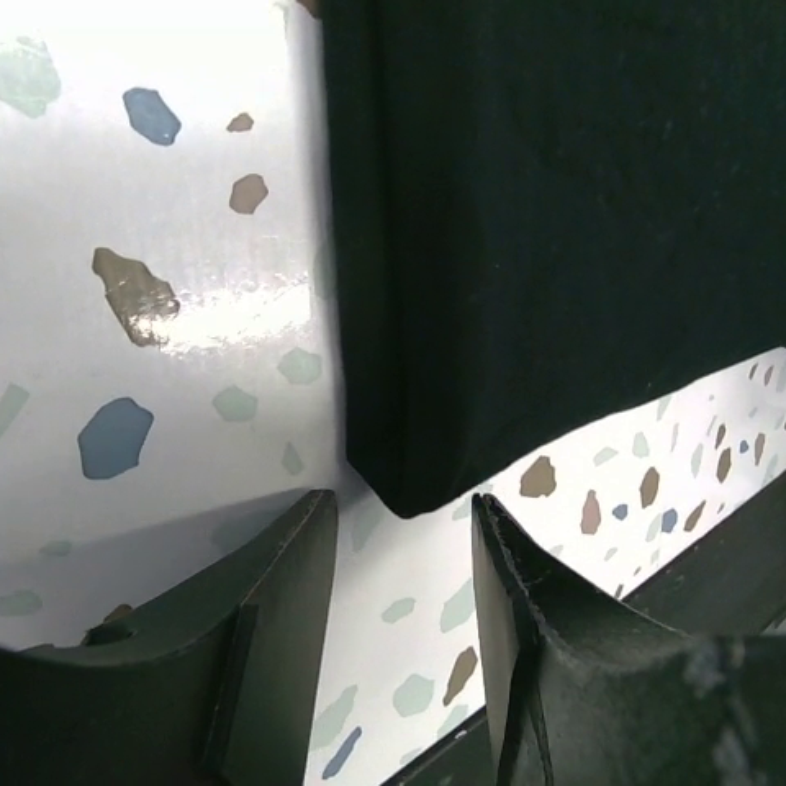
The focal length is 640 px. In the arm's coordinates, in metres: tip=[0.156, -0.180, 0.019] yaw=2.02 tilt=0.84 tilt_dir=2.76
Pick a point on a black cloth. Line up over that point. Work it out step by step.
Black cloth: pixel (587, 192)
Where the gripper would land: (385, 494)
Offset right in the image ≈ 0.064 m
Offset up in the image ≈ 0.069 m
Image right, in the arm's axes = (cos(yaw), sin(yaw)) = (cos(2.02), sin(2.02)) = (-0.434, 0.901)
Image up, in the arm's axes = (-sin(yaw), cos(yaw)) = (-0.901, -0.434)
Move = offset right × image right + offset up × image up = 0.064 × (-0.434, 0.901) + 0.069 × (-0.901, -0.434) = (-0.090, 0.028) m
Target = tip + move = (0.156, -0.180) + (-0.090, 0.028) = (0.066, -0.152) m
Distance to move = √((-0.090)² + 0.028²) = 0.094 m
Lined up before moving (within 0.02 m)? 0.094 ≥ 0.02, so no
